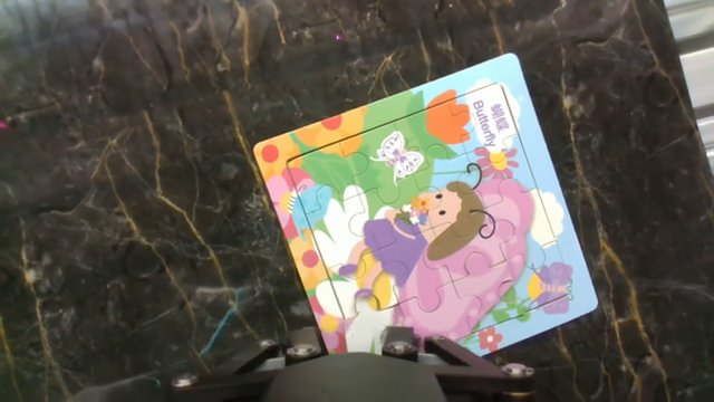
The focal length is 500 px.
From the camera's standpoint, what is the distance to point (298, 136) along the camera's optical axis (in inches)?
10.27

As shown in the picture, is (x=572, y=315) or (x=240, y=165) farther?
(x=572, y=315)

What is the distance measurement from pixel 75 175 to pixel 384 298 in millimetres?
168

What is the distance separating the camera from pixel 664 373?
0.949ft

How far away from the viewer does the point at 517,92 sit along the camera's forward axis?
272mm

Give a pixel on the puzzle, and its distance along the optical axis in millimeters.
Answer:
(422,212), 267 millimeters

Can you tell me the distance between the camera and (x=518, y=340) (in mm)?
277

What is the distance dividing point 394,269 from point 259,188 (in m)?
0.083

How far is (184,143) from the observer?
10.09 inches

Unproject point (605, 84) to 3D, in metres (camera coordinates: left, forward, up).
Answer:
(-0.135, 0.278, 0.062)

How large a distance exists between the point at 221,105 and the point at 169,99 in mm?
26

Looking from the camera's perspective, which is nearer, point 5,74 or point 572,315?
point 5,74

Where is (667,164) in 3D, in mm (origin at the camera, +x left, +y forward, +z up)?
(-173, 284, 18)

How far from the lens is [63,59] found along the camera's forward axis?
24.9cm

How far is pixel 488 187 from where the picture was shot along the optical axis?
0.271 metres

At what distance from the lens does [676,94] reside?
0.283 m

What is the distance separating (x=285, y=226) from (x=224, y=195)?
3.4 cm
